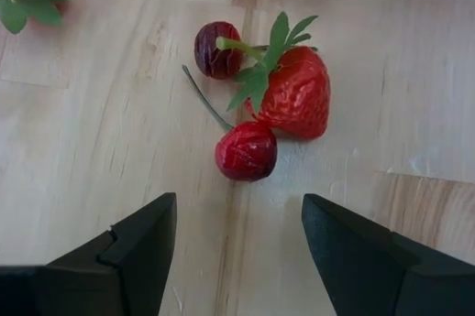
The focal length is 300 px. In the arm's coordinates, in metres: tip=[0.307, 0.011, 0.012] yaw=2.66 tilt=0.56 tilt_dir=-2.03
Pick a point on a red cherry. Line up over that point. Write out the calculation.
Red cherry: at (247, 151)
Where the gripper would land: (239, 206)
Gap right in the picture ~ 0.002 m
Gap up in the picture ~ 0.019 m
Picture right, in the arm's axes = (cos(yaw), sin(yaw)) = (cos(2.66), sin(2.66)) = (-0.886, 0.463)
Picture up, in the arm's axes = (-sin(yaw), cos(yaw)) = (-0.463, -0.886)
Move = gap right * picture right + gap up * picture up = 0.002 * (-0.886, 0.463) + 0.019 * (-0.463, -0.886) = (-0.011, -0.016) m
Goal = tip + move = (0.307, 0.011) + (-0.011, -0.016) = (0.296, -0.005) m
Distance to move = sqrt((-0.011)**2 + (-0.016)**2) = 0.019 m
Lined up already (within 0.02 m)? 0.019 < 0.02, so yes
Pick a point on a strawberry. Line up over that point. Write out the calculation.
Strawberry: at (293, 78)
Where the gripper would land: (239, 206)
Gap right in the picture ~ 0.018 m
Gap up in the picture ~ 0.042 m
Picture right, in the arm's axes = (cos(yaw), sin(yaw)) = (cos(2.66), sin(2.66)) = (-0.886, 0.463)
Picture up, in the arm's axes = (-sin(yaw), cos(yaw)) = (-0.463, -0.886)
Move = gap right * picture right + gap up * picture up = 0.018 * (-0.886, 0.463) + 0.042 * (-0.463, -0.886) = (-0.035, -0.029) m
Goal = tip + move = (0.307, 0.011) + (-0.035, -0.029) = (0.272, -0.018) m
Distance to move = sqrt((-0.035)**2 + (-0.029)**2) = 0.045 m
Lined up already (within 0.02 m)? 0.045 >= 0.02, so no
